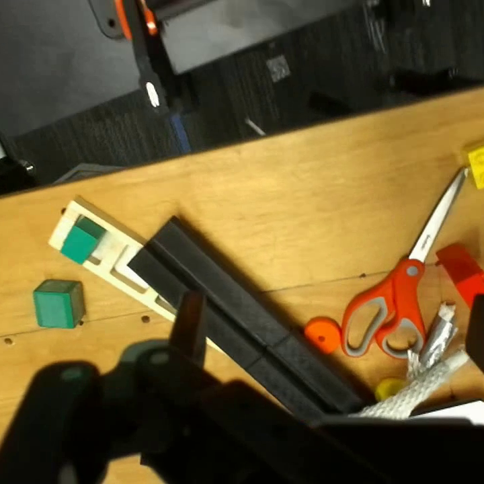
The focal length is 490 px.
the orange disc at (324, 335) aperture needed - 3.6 cm
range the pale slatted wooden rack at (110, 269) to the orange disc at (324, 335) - 22.4 cm
